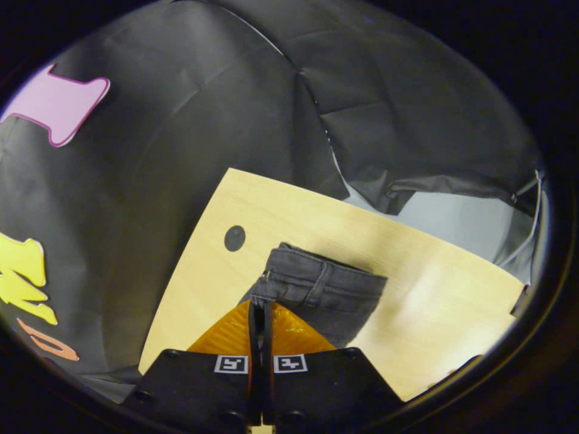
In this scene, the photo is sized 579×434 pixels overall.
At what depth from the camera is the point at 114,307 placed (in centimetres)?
31.9

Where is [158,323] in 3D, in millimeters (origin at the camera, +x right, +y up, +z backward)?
(-385, -376, -409)

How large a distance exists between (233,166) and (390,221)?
41.2 cm

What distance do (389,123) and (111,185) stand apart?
88.0 cm

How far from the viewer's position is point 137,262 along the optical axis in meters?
0.360

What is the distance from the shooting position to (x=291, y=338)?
83 millimetres

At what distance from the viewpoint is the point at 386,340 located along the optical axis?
180 mm

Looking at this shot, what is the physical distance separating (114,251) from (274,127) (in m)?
0.582

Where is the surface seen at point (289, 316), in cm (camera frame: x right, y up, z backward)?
(0.2, -7.1, -10.9)

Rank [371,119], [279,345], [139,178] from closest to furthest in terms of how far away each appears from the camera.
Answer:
[279,345], [139,178], [371,119]

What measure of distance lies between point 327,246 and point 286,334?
0.197 meters

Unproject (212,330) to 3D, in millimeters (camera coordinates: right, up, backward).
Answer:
(-40, -72, -84)

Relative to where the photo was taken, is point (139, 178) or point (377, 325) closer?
point (377, 325)

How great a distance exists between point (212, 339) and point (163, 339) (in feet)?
1.865

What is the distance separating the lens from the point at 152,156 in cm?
32.3

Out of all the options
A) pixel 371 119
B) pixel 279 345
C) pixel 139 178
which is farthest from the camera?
pixel 371 119

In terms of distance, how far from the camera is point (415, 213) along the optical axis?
34.91 inches

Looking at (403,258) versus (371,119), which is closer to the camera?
(403,258)

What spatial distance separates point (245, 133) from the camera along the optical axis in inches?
18.78

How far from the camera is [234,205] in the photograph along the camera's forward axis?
1.334 feet

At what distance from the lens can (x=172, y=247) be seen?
430 millimetres

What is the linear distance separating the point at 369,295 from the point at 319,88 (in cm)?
68.2

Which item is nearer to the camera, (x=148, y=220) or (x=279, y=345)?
(x=279, y=345)
